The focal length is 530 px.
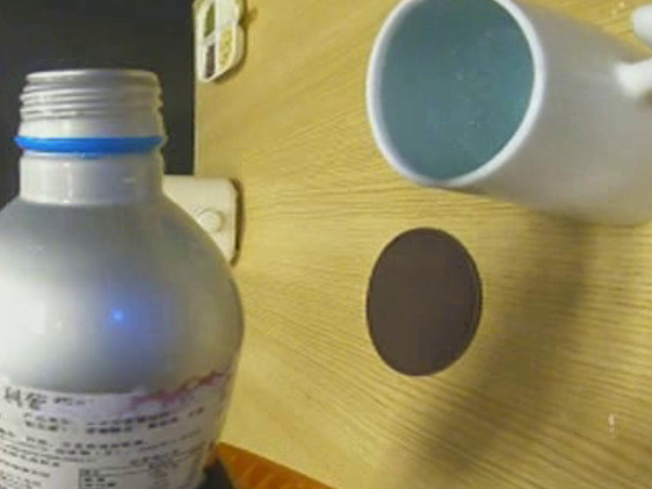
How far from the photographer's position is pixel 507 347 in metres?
0.205

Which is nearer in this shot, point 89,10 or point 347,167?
point 347,167

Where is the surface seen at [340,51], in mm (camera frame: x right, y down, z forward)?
(20, -140, 333)

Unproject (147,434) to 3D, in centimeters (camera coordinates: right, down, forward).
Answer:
(-2.9, 3.9, 8.7)

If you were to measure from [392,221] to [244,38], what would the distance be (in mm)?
315

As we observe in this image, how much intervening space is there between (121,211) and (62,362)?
1.23 inches

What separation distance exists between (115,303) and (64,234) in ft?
0.053

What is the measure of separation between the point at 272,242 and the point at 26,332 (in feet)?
1.210

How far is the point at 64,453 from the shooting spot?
81 millimetres

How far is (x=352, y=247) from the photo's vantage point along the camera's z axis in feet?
1.068

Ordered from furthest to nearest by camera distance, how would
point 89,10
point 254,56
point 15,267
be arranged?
1. point 89,10
2. point 254,56
3. point 15,267

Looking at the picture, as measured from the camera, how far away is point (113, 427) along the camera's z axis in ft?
0.270

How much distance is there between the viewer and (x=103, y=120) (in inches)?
3.21

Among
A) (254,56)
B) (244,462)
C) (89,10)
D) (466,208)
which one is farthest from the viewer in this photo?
(89,10)

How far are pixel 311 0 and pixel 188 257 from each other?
1.111 ft

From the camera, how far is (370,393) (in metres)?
0.290

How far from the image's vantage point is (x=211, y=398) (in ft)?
0.321

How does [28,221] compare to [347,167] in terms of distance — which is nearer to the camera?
[28,221]

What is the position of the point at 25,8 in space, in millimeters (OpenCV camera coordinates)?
(-410, -427, 650)

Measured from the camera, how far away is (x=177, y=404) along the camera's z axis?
89 mm

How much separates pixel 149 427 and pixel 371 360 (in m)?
0.219

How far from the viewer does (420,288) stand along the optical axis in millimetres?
262

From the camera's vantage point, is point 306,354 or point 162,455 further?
point 306,354
